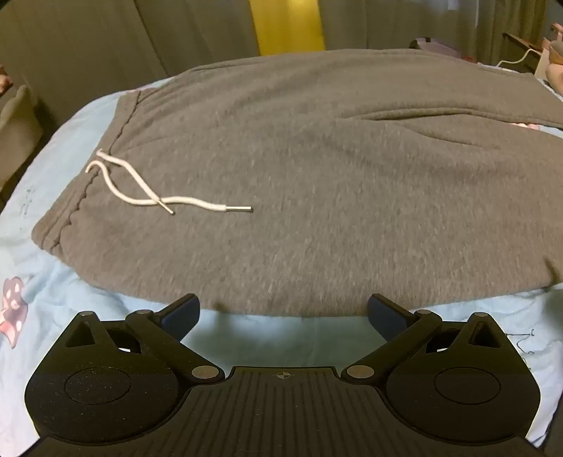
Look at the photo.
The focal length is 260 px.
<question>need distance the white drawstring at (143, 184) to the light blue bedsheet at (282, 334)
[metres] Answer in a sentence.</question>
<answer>Between the white drawstring at (143, 184) and the light blue bedsheet at (282, 334), the distance is 0.207m.</answer>
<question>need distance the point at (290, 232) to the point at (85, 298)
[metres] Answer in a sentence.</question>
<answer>Between the point at (290, 232) and the point at (85, 298), the distance is 0.205m.</answer>
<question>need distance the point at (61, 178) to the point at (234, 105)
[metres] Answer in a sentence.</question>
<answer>Between the point at (61, 178) and the point at (234, 105), the distance is 0.305m.</answer>
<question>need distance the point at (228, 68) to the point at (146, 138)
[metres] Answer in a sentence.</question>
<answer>Between the point at (228, 68) and the point at (146, 138), the distance is 0.212m.</answer>
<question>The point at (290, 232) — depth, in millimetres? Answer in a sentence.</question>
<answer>The camera is separated from the point at (290, 232) by 209mm.</answer>
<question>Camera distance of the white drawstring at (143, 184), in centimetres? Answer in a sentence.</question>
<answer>From the lens, the white drawstring at (143, 184) is about 24.9cm away.</answer>
